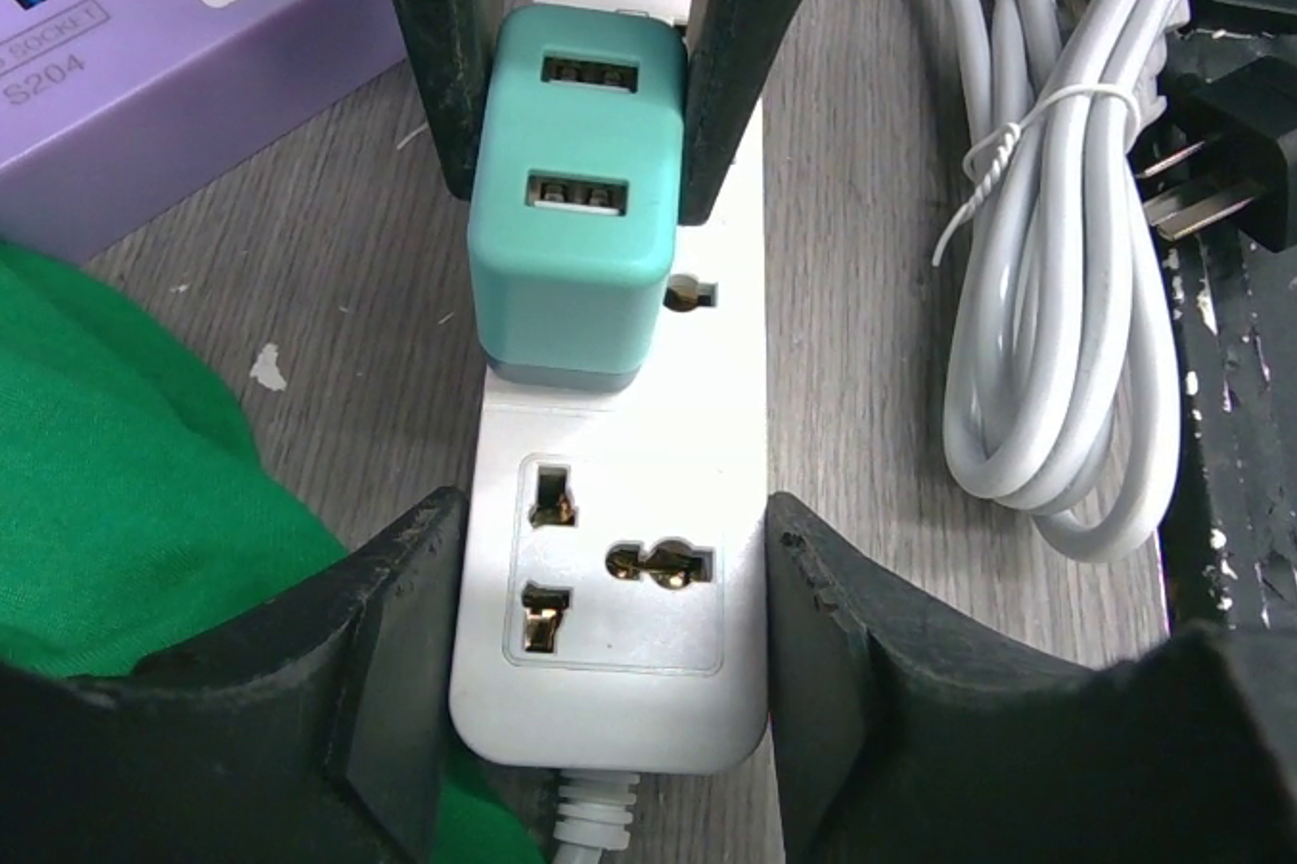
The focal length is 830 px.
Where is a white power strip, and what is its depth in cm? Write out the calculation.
Pixel: (608, 667)
Endpoints: (480, 439), (765, 442)
Size in the image = √((765 - 480)² + (442 - 439)²) = 285 px
Real size ≈ 4.6 cm
Distance from the camera = focal length × real size / size in the image = 830 × 4.6 / 285 = 13.4 cm
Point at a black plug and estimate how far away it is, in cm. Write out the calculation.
Pixel: (1269, 121)
Endpoints: (1248, 234), (1263, 58)
Size in the image = √((1263 - 1248)² + (234 - 58)²) = 177 px
Real size ≈ 3.9 cm
Distance from the camera = focal length × real size / size in the image = 830 × 3.9 / 177 = 18.3 cm
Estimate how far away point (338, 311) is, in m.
0.176
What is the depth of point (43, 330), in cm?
13.9
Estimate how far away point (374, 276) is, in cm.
17.9
